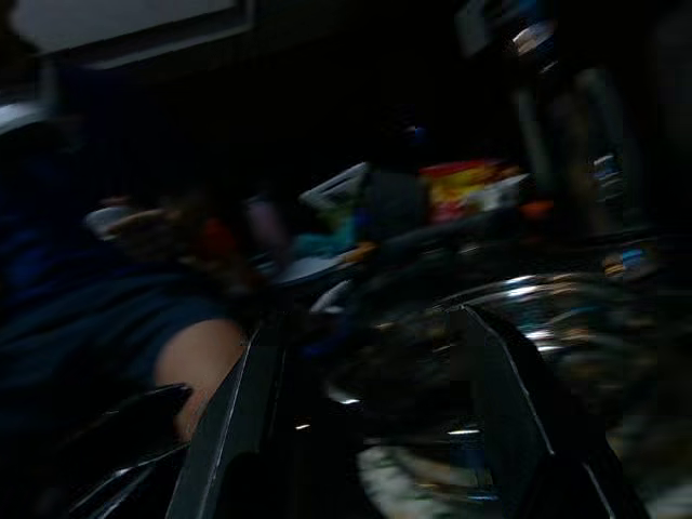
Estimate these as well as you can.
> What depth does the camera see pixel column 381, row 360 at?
27.9cm
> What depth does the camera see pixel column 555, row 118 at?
37.4cm
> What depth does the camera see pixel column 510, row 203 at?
61.6cm
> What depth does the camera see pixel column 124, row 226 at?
62.6cm
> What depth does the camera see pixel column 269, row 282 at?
103.7cm
